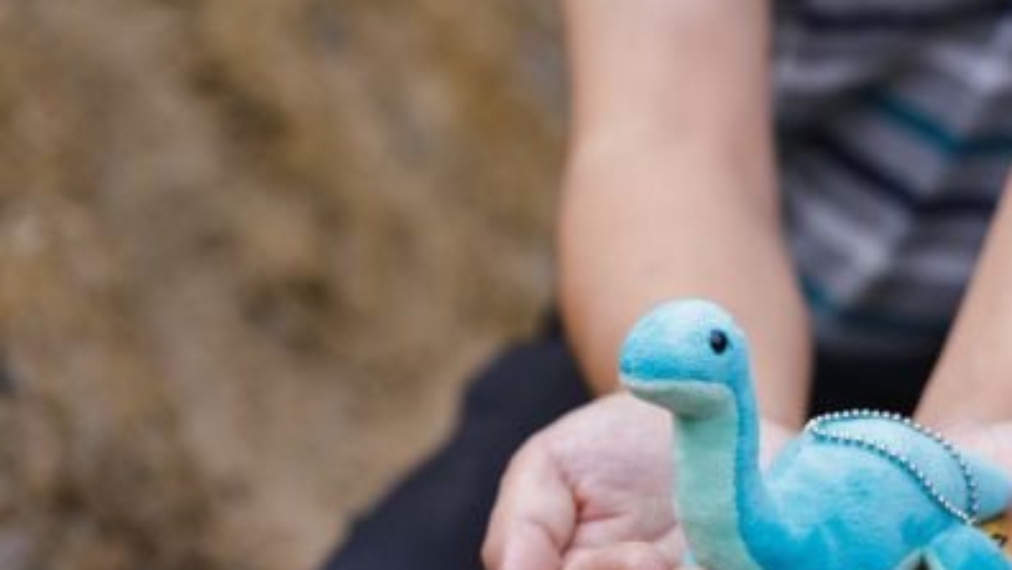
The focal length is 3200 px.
The distance between the lens and the spot at pixel [553, 535] is 91.5 cm.
The distance between the lens and the silver ball chain is 90.0 cm.
The distance between the lens and the blue plush dinosaur toy is 89.3 cm.
